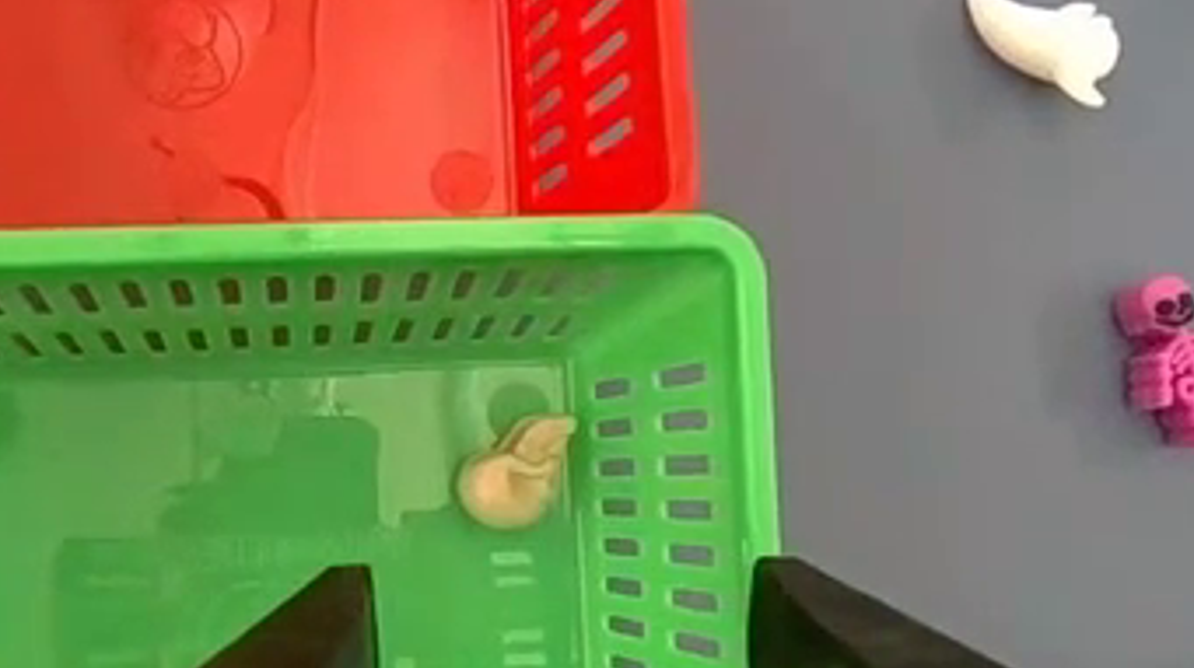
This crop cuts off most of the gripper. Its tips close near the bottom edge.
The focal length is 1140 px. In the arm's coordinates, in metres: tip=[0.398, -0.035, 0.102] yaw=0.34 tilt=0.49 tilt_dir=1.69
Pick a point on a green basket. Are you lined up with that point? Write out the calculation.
Green basket: pixel (194, 617)
Spot straight below the gripper: (441, 608)
Offset right in the picture ≈ -0.044 m
Offset up in the picture ≈ -0.001 m
Picture right, in the arm's axes = (cos(yaw), sin(yaw)) = (cos(0.34), sin(0.34)) = (0.943, 0.333)
Picture up, in the arm's axes = (-sin(yaw), cos(yaw)) = (-0.333, 0.943)
Move = offset right · picture right + offset up · picture up = -0.044 · (0.943, 0.333) + (-0.001) · (-0.333, 0.943) = (-0.041, -0.016) m
Goal = tip + move = (0.398, -0.035) + (-0.041, -0.016) = (0.357, -0.051) m
Distance to move = √((-0.041)² + (-0.016)²) = 0.044 m
Lined up (within 0.02 m)? 0.044 ≥ 0.02, so no
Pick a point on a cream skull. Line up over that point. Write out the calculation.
Cream skull: pixel (512, 470)
Spot straight below the gripper: (441, 608)
Offset right in the picture ≈ 0.011 m
Offset up in the picture ≈ 0.025 m
Picture right, in the arm's axes = (cos(yaw), sin(yaw)) = (cos(0.34), sin(0.34)) = (0.943, 0.333)
Picture up, in the arm's axes = (-sin(yaw), cos(yaw)) = (-0.333, 0.943)
Move = offset right · picture right + offset up · picture up = 0.011 · (0.943, 0.333) + 0.025 · (-0.333, 0.943) = (0.002, 0.027) m
Goal = tip + move = (0.398, -0.035) + (0.002, 0.027) = (0.400, -0.008) m
Distance to move = √(0.002² + 0.027²) = 0.027 m
Lined up to begin with (within 0.02 m)? 0.027 ≥ 0.02, so no
